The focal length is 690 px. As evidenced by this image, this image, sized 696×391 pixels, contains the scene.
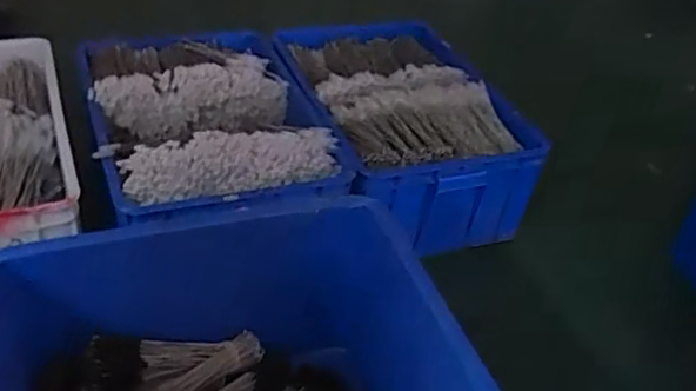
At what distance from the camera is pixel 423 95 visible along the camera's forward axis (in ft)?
4.798

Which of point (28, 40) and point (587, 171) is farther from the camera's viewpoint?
point (587, 171)

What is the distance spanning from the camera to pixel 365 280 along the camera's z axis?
0.707 m

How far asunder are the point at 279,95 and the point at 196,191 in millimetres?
367

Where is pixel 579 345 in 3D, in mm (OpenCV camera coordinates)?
(445, 289, 1331)

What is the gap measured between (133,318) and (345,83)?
836 mm

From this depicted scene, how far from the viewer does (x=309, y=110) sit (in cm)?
145.7

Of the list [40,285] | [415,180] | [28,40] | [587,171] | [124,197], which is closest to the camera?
[40,285]

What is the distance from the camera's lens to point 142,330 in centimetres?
73.6

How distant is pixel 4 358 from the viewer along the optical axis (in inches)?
27.18

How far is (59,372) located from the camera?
700mm

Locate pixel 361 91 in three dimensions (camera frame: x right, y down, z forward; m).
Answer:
(0.029, -0.220, 1.461)

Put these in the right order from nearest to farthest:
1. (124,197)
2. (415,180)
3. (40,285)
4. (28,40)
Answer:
1. (40,285)
2. (124,197)
3. (415,180)
4. (28,40)

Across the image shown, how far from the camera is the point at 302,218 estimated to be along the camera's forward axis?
2.436 feet

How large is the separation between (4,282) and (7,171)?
0.609 m

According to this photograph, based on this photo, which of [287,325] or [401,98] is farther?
[401,98]

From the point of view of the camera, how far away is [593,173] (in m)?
1.655

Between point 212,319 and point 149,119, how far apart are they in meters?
0.726

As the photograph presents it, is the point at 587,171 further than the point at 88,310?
Yes

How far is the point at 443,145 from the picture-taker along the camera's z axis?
4.266 feet

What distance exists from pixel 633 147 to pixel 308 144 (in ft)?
2.729

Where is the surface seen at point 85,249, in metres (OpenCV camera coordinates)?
(-0.261, 0.053, 0.685)

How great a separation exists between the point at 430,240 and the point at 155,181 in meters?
0.544
